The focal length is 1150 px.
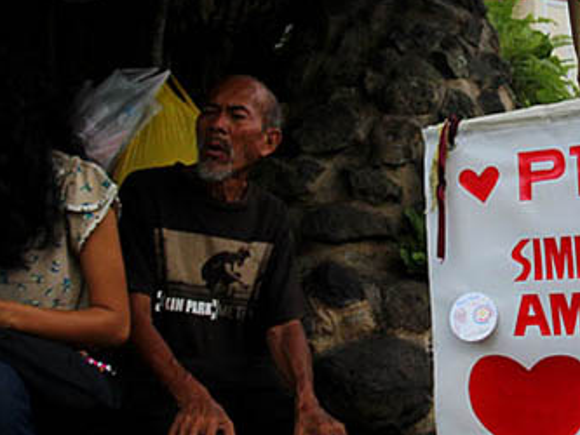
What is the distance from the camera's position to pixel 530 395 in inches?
74.2

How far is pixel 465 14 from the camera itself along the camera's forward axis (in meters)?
5.28

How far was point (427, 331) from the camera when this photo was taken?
14.3 ft

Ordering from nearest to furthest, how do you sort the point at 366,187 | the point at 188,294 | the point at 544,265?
the point at 544,265, the point at 188,294, the point at 366,187

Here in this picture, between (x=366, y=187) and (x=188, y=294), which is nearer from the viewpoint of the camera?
(x=188, y=294)

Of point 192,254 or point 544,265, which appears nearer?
point 544,265

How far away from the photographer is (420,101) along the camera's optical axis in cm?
480

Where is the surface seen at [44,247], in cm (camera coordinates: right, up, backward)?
(-65, -8, -314)

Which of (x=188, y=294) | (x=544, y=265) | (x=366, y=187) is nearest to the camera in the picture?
(x=544, y=265)

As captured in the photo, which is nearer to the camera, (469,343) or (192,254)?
(469,343)

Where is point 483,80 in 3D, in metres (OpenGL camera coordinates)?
(0.87, 0.61, -5.10)

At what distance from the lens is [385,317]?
436 centimetres

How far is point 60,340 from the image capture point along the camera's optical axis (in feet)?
10.1

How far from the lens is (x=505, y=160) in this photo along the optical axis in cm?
194

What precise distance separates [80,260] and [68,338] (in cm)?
22

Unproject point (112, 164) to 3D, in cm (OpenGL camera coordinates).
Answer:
(-69, 21, -457)

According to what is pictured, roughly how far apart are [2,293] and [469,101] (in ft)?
8.22

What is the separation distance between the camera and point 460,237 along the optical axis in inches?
78.1

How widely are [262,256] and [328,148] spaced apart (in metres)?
1.20

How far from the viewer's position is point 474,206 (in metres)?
1.97

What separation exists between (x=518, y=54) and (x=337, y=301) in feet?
7.64

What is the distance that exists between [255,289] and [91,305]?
0.67 metres

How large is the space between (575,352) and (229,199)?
6.63 ft
